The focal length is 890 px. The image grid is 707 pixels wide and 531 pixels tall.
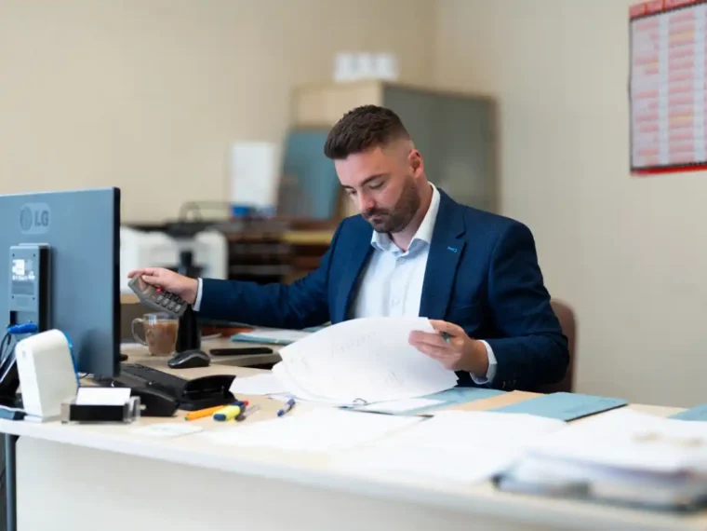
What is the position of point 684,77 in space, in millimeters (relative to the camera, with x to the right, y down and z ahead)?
(1411, -800, 3777)

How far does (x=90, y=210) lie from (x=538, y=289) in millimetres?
1033

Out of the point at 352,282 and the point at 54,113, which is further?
the point at 54,113

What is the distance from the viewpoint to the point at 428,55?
4.88 meters

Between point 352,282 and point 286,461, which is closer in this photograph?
point 286,461

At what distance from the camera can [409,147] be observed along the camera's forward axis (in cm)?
214

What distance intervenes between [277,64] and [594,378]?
83.6 inches

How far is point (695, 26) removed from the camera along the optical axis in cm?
372

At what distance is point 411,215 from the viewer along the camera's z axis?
213 centimetres

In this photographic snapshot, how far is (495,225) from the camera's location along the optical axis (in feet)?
6.86

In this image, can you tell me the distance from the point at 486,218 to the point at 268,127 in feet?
7.31

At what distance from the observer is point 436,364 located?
1.72 meters

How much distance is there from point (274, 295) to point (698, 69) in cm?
232

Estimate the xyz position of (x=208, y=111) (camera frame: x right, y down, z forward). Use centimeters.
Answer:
(-64, -69, 394)

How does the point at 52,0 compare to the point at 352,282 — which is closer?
the point at 352,282

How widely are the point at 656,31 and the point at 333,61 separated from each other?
1.53m

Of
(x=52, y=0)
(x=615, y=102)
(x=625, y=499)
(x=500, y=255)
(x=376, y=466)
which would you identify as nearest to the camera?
(x=625, y=499)

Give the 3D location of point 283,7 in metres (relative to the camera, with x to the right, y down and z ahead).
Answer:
(-0.34, -1.23, 4.23)

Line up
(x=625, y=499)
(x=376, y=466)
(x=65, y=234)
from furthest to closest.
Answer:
(x=65, y=234) > (x=376, y=466) > (x=625, y=499)

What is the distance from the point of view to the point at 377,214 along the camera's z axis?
2.08m

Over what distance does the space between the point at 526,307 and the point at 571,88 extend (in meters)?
2.53

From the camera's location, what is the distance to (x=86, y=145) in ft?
11.6

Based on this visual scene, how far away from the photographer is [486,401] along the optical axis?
1.59 m
